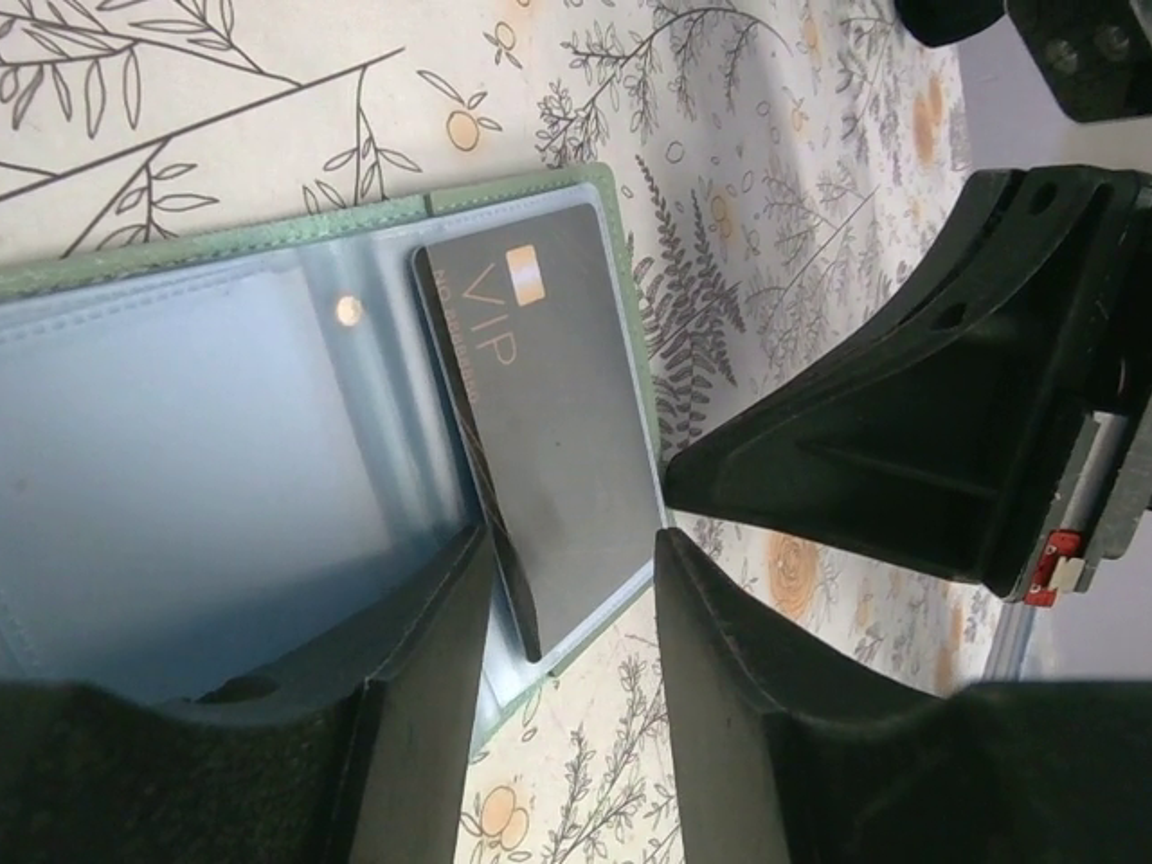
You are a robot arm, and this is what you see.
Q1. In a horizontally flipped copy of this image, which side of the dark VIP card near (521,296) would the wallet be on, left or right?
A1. right

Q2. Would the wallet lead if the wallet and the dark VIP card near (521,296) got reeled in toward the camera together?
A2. yes

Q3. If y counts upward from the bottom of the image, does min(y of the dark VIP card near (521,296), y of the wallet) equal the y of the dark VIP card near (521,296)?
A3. no

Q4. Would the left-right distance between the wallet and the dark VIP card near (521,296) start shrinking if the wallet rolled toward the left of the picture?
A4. no

